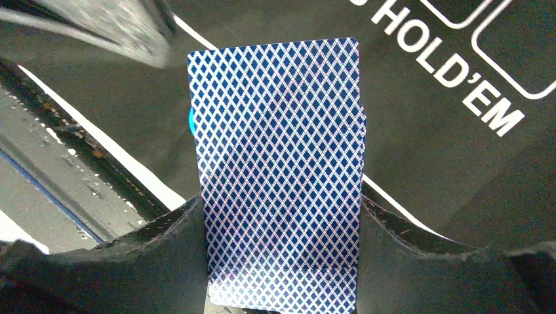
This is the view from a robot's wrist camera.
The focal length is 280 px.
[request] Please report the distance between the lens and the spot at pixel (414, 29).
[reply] ~208mm.
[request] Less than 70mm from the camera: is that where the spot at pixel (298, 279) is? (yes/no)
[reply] No.
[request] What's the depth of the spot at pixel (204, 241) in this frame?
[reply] ~117mm.
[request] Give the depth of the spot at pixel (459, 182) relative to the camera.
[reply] ~232mm.
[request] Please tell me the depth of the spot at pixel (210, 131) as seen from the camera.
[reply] ~108mm.
